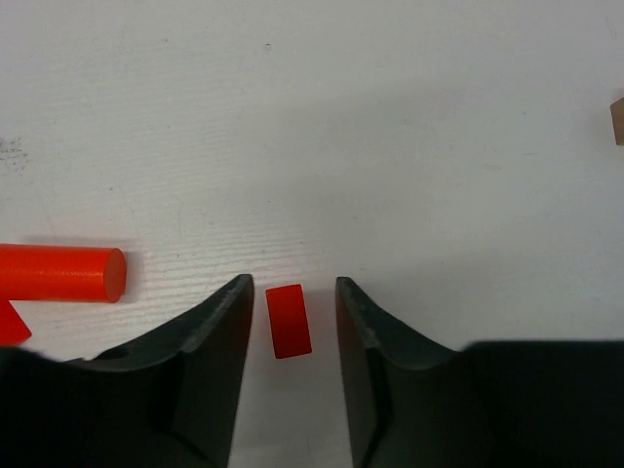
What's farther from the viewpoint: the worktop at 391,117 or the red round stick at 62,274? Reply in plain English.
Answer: Measured from the camera, the farther of the worktop at 391,117 and the red round stick at 62,274 is the worktop.
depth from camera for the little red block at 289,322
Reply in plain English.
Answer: Looking through the camera, the little red block at 289,322 is about 17.7 centimeters away.
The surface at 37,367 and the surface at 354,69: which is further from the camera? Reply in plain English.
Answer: In this photo, of the surface at 37,367 and the surface at 354,69, the more distant one is the surface at 354,69.
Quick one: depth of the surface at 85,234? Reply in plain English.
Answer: The camera sees the surface at 85,234 at a depth of 17.8 centimeters.
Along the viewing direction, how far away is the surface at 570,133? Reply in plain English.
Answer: The distance between the lens and the surface at 570,133 is 20.8 centimeters.
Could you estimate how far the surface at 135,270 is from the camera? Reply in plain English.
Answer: In camera coordinates, the surface at 135,270 has a depth of 17.7 centimeters.
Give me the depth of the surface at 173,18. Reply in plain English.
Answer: The surface at 173,18 sits 20.0 centimeters from the camera.
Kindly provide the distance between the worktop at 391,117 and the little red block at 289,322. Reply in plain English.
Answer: Taking depth into account, the worktop at 391,117 and the little red block at 289,322 are 11.8 centimeters apart.
